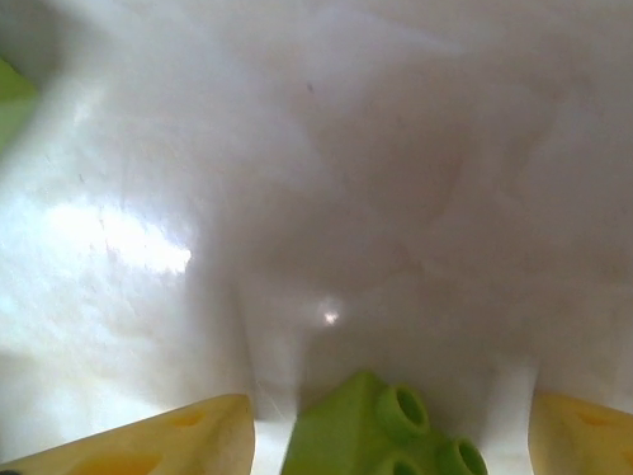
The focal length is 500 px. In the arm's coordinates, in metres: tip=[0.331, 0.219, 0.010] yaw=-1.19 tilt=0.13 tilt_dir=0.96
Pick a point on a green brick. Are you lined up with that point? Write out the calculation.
Green brick: at (367, 465)
Going straight down, the gripper lands at: (392, 411)
Error right in the picture ≈ -0.003 m
Error up in the picture ≈ 0.010 m (measured in the arm's xy plane; from this camera angle, the point appears below the landing spot)
Picture right, in the arm's axes = (cos(yaw), sin(yaw)) = (cos(-1.19), sin(-1.19)) = (0.372, -0.928)
Picture up, in the arm's axes = (-sin(yaw), cos(yaw)) = (0.928, 0.372)
Move = error right × picture right + error up × picture up = -0.003 × (0.372, -0.928) + 0.010 × (0.928, 0.372) = (0.008, 0.007) m
Goal = tip + move = (0.331, 0.219) + (0.008, 0.007) = (0.339, 0.226) m
Length of the move = √(0.008² + 0.007²) = 0.011 m
Lined up (within 0.02 m)? 0.011 < 0.02, so yes
